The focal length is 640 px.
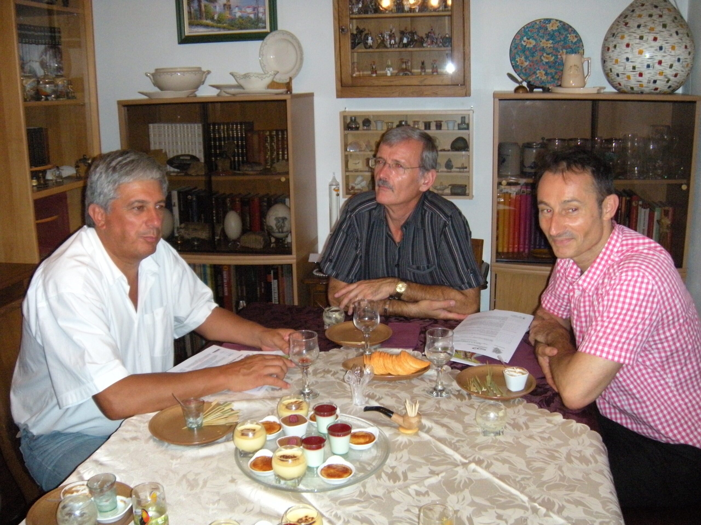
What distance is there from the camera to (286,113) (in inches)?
142

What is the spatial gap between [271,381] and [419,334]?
605 millimetres

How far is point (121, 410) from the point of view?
1.66 m

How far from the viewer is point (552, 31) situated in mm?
3566

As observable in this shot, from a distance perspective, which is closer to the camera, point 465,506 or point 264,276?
point 465,506

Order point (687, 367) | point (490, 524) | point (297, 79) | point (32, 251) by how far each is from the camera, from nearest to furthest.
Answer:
point (490, 524), point (687, 367), point (32, 251), point (297, 79)

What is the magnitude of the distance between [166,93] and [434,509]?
3.24m

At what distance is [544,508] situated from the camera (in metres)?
1.25

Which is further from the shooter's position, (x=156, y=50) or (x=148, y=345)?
(x=156, y=50)

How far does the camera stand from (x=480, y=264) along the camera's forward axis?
12.1ft

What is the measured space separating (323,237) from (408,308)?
1694mm

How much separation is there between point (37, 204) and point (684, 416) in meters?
3.18

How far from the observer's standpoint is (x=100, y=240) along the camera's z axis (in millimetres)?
1961

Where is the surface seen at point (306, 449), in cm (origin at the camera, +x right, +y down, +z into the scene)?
(-9, 40, 137)

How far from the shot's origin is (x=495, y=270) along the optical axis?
143 inches

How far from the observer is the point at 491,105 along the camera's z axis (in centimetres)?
375

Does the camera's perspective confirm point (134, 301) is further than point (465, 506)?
Yes

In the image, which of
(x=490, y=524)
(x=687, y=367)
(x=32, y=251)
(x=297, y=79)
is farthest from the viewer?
(x=297, y=79)

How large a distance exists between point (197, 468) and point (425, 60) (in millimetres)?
2873

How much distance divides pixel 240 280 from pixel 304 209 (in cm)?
61

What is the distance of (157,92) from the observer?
3.77 metres

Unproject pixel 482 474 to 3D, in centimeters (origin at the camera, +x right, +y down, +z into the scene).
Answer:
(28, 45, 136)

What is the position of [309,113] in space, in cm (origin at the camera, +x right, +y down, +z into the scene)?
(-25, -90, 388)
